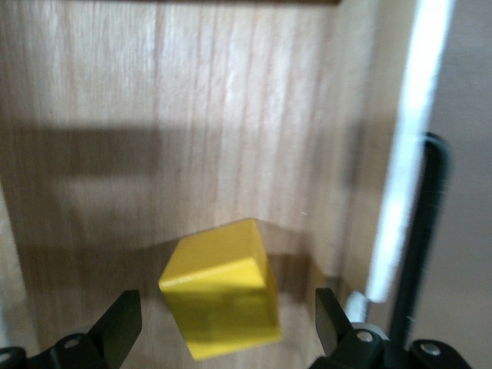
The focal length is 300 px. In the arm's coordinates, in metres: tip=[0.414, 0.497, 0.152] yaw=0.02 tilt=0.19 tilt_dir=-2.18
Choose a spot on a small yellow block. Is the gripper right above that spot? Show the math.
Small yellow block: at (217, 287)
Spot straight below the gripper: (228, 293)
Offset right in the picture: about -0.001 m
Offset up in the picture: about 0.016 m
Picture right, in the arm's axes = (cos(yaw), sin(yaw)) = (cos(0.02), sin(0.02)) = (1.000, 0.020)
Picture up, in the arm's axes = (-sin(yaw), cos(yaw)) = (-0.020, 1.000)
Move = offset right * picture right + offset up * picture up = -0.001 * (1.000, 0.020) + 0.016 * (-0.020, 1.000) = (-0.001, 0.016) m
New position = tip + move = (0.414, 0.497) + (-0.001, 0.016) = (0.413, 0.513) m
Distance to move = sqrt((-0.001)^2 + 0.016^2) = 0.016 m
Lined up (within 0.02 m)? 0.016 < 0.02, so yes
